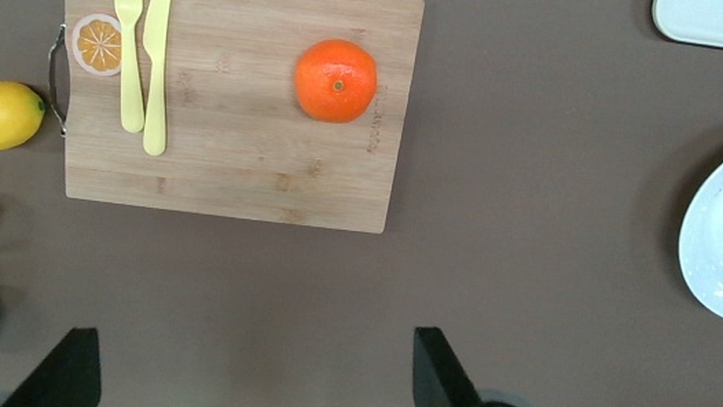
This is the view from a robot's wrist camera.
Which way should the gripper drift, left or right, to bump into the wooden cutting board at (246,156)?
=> left
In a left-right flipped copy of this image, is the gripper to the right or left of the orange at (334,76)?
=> right
